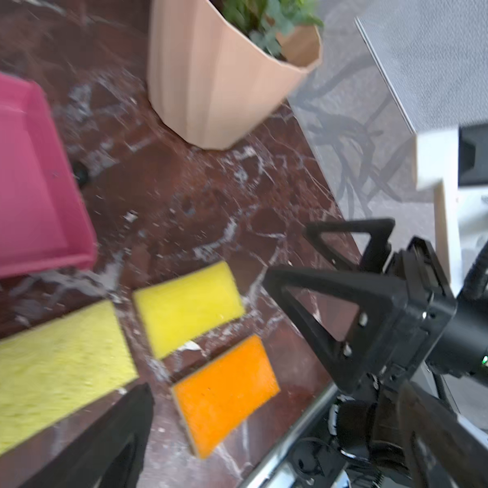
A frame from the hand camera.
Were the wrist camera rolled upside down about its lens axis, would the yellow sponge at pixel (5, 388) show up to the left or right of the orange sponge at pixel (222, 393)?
Right
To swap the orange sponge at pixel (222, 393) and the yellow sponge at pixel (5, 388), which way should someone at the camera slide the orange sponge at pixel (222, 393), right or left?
Left
